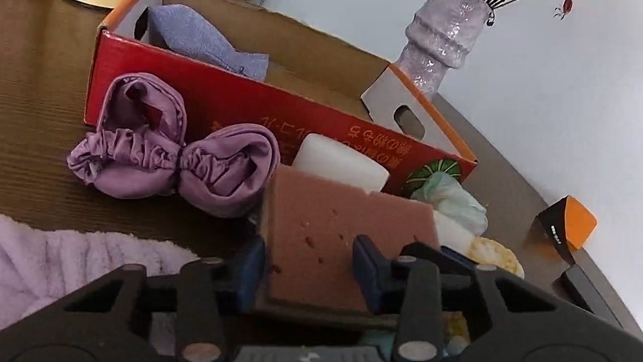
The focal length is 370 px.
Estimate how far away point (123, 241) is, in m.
0.121
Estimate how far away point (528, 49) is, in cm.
71.1
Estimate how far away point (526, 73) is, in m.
0.711
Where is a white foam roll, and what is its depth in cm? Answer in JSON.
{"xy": [325, 158], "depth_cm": 22.1}
